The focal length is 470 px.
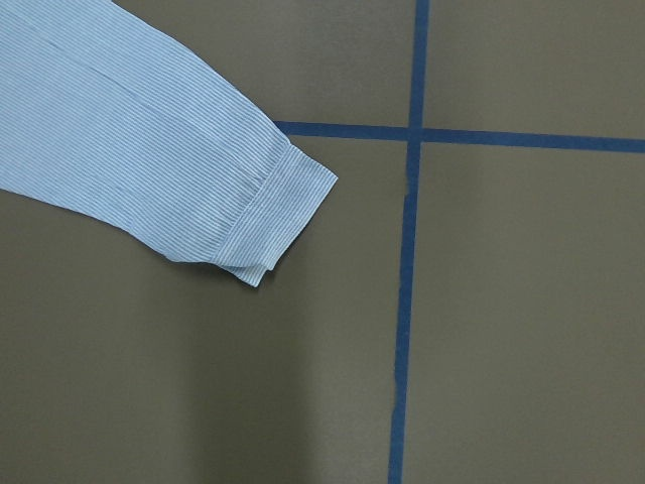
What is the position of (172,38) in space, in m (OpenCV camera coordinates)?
(-0.115, -0.154, 0.355)

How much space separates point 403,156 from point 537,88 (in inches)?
4.33

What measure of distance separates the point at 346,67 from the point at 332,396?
24.5cm

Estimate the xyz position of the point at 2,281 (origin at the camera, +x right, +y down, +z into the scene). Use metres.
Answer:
(-0.247, 0.032, 0.357)

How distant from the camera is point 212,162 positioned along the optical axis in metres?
0.345

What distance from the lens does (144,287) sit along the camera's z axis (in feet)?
1.158

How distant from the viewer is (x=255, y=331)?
0.348m

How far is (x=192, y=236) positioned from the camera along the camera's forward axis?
338 millimetres

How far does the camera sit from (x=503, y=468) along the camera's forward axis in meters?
0.339

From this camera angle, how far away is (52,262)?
356 mm

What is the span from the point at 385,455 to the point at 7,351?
11.70 inches

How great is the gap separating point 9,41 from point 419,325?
38.2 cm

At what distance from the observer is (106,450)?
1.152 ft

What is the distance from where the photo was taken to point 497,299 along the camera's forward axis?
1.119 feet

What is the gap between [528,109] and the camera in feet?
1.122

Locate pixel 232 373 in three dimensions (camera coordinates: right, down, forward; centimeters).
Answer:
(-6.8, 9.9, 34.8)

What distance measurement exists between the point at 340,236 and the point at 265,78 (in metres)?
0.132

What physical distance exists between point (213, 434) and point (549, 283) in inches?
10.71
